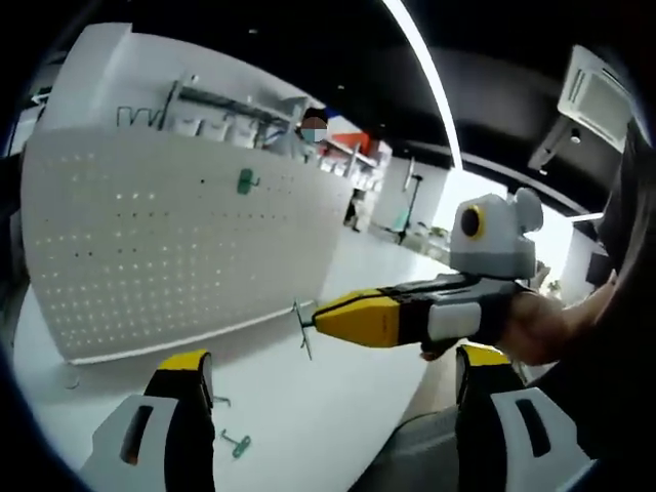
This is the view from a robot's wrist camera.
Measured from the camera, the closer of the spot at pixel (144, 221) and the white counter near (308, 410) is the spot at pixel (144, 221).
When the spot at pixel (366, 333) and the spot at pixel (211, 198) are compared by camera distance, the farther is the spot at pixel (211, 198).
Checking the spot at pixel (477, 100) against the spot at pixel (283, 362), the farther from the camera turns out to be the spot at pixel (477, 100).
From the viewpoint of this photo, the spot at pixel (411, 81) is 218.4 cm away.
